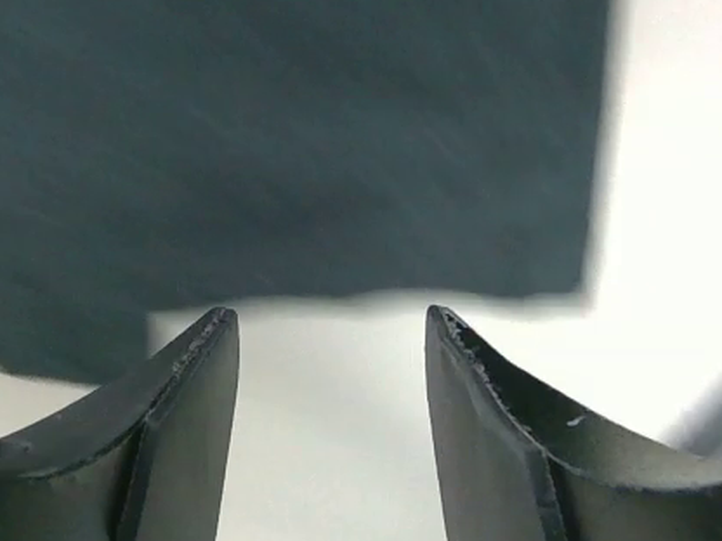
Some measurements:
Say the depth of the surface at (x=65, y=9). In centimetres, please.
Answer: Maybe 19.2 centimetres.
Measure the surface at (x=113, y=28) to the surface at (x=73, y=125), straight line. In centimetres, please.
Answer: Estimated: 3.6 centimetres.
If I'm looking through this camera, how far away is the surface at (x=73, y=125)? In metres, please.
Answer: Roughly 0.211 metres.
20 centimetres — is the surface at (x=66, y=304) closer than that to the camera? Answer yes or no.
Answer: no
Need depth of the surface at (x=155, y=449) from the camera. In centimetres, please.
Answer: Depth: 8.4 centimetres.
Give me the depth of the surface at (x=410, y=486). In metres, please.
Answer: Depth: 0.283 metres.
